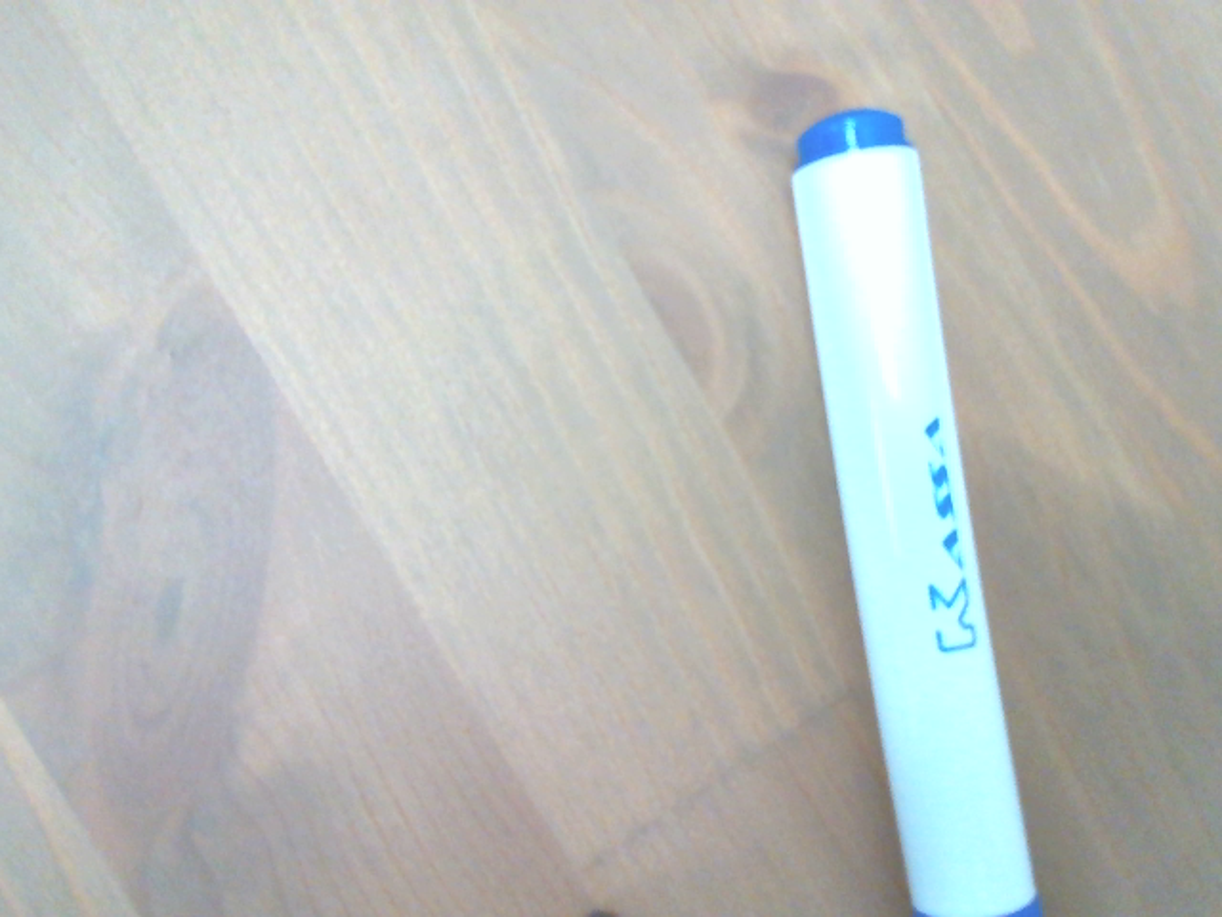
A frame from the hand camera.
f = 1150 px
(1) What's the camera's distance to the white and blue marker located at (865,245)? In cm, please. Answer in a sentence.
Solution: Along the camera's viewing axis, the white and blue marker located at (865,245) is 14 cm out.
